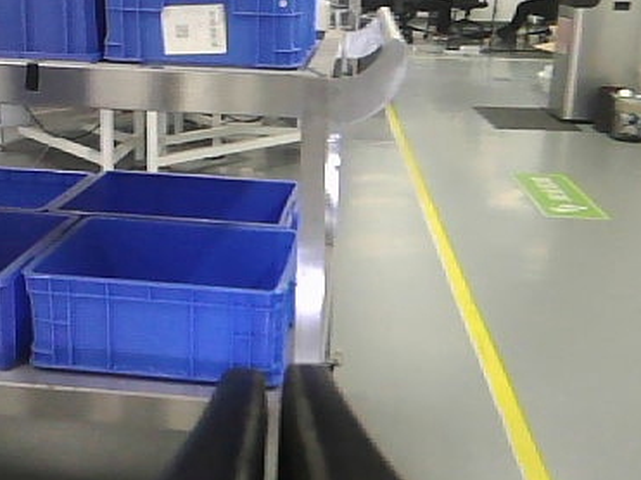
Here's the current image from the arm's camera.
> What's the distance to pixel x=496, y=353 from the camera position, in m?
2.408 metres
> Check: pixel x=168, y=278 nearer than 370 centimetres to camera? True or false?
true
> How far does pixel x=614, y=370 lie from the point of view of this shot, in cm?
237.9 centimetres
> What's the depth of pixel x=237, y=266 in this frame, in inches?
61.5 inches
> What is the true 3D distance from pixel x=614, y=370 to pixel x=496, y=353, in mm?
309 millimetres
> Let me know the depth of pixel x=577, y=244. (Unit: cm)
341.7 centimetres
